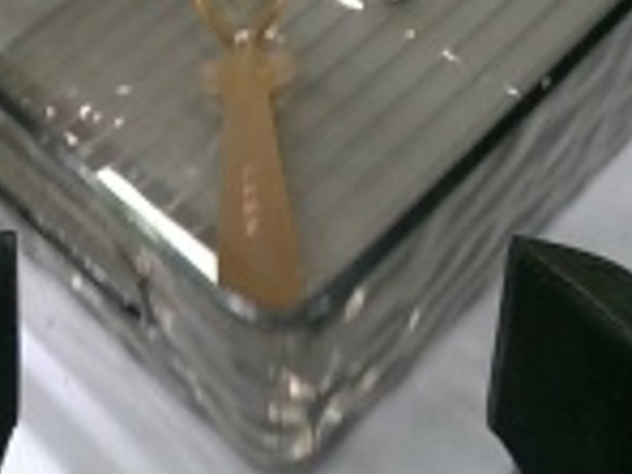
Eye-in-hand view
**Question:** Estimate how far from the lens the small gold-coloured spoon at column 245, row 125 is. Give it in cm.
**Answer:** 24.1 cm

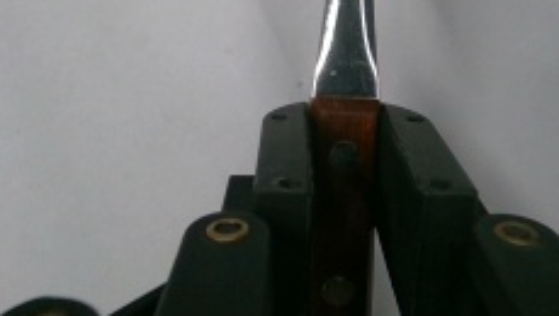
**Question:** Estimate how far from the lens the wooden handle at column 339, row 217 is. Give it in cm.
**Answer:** 8.6 cm

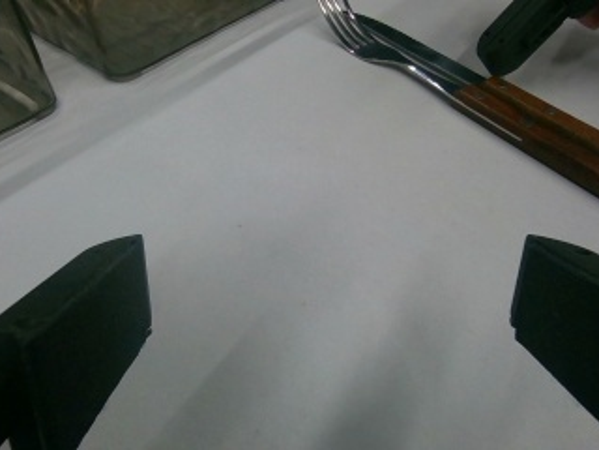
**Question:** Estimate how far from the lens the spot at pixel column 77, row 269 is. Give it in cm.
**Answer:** 7.3 cm

